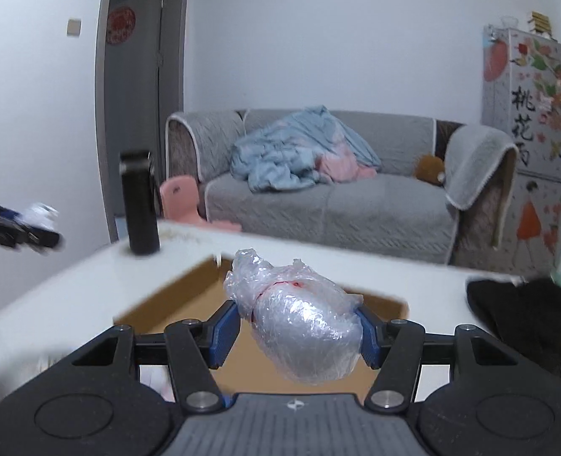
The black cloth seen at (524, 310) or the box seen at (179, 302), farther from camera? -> The more distant is the box.
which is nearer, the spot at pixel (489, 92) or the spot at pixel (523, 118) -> I'd say the spot at pixel (523, 118).
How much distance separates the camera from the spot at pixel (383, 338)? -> Around 95 millimeters.
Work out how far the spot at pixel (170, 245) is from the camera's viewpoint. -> That's 708 millimeters.
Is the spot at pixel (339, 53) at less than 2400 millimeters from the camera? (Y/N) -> Y.
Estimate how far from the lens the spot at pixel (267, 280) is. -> That's 136 millimeters.
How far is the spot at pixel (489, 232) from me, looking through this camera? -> Roughly 1128 millimeters from the viewpoint.
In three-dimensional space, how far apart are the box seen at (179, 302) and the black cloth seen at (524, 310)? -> Around 522 millimeters, point to point.
